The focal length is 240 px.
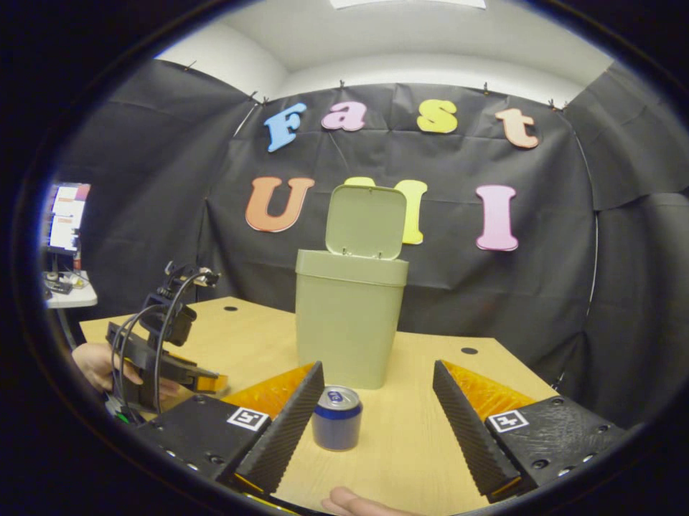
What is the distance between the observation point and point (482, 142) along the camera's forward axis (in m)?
0.752

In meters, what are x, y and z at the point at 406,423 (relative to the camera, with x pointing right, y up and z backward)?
(0.089, -0.317, -0.279)

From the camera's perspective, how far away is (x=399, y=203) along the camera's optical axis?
54.0 cm

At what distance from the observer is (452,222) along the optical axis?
0.793 metres

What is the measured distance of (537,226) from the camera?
63.8cm

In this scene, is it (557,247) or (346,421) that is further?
(557,247)

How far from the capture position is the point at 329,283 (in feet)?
1.270

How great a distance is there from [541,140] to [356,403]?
1.246 metres

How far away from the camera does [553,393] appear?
0.253 m

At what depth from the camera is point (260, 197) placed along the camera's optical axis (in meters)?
1.017

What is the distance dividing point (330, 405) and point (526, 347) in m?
0.869

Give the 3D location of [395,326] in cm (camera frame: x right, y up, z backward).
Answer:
(9.0, -14.2, -39.2)

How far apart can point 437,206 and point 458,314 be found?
0.487m

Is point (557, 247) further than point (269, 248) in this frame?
No

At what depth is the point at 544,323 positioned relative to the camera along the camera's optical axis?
597 millimetres

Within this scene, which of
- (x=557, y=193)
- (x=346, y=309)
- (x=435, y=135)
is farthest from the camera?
(x=435, y=135)

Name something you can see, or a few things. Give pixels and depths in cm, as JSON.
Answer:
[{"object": "bin", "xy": [350, 322], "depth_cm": 38.5}]

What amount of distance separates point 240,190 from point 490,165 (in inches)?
46.04
